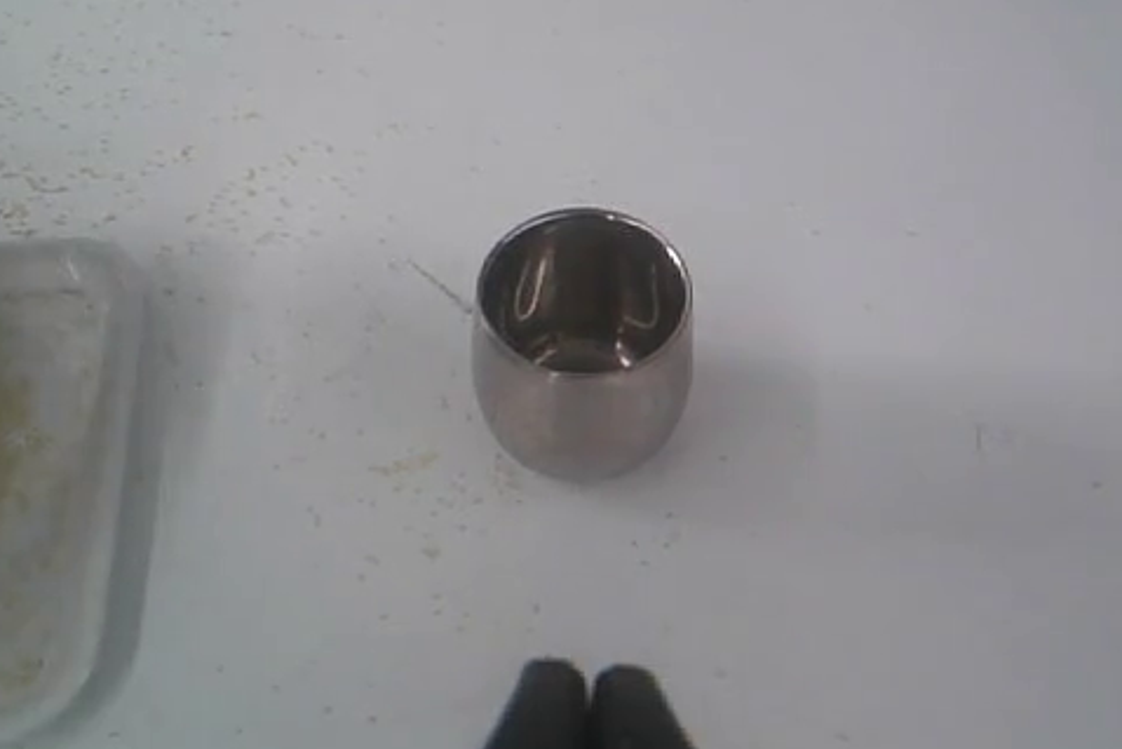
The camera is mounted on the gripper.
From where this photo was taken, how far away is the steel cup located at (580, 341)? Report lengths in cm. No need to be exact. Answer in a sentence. The estimated depth of the steel cup located at (580, 341) from the camera is 42 centimetres.
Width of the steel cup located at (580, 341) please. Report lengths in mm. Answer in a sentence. From the image, the width of the steel cup located at (580, 341) is estimated at 68 millimetres.
